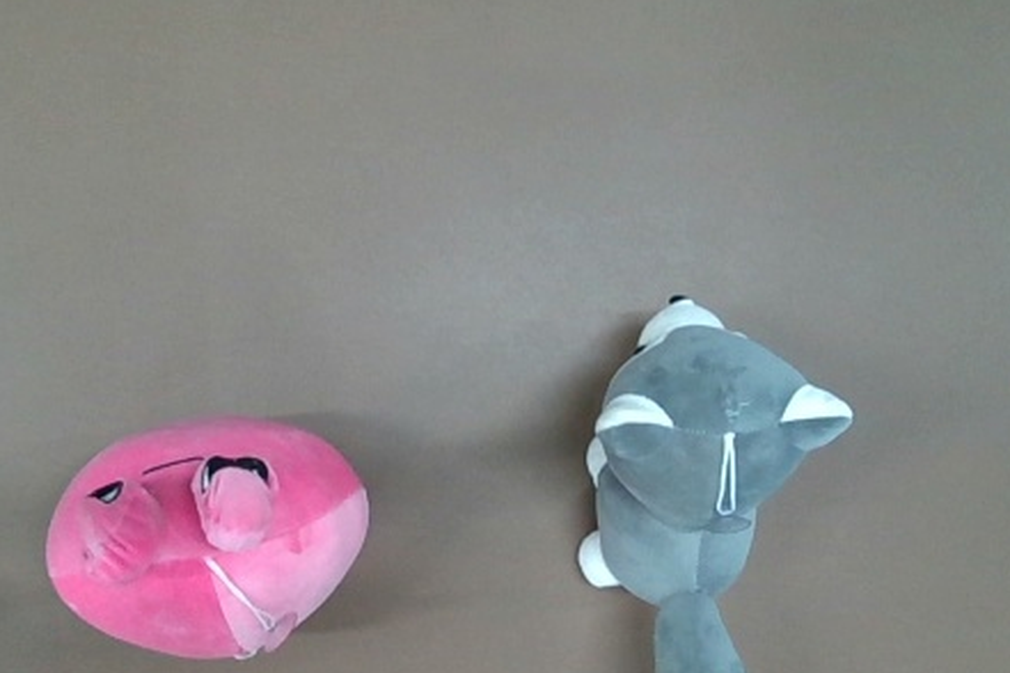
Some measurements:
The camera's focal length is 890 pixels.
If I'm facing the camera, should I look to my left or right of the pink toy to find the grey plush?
Left
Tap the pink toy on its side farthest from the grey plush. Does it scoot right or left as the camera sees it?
Right
